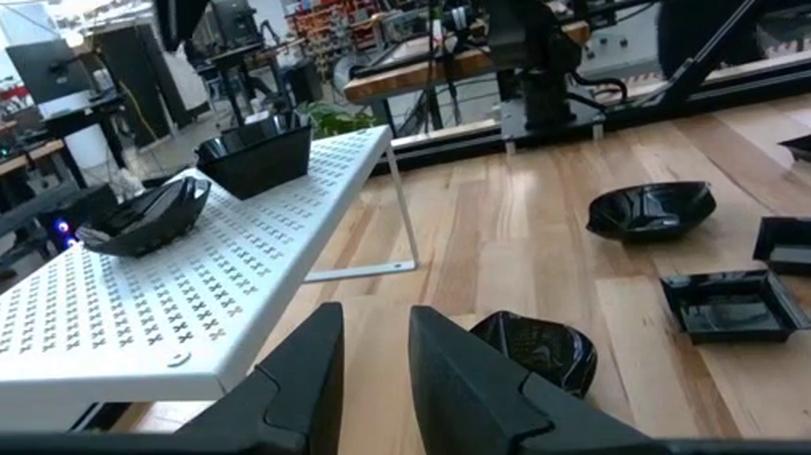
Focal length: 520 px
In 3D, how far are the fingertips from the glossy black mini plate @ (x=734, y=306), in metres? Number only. 0.31
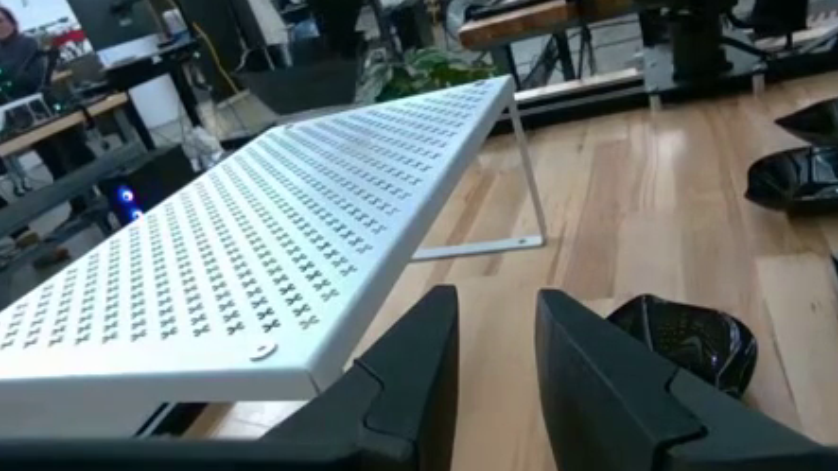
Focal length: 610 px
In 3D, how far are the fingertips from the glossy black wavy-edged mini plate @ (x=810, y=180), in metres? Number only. 0.40
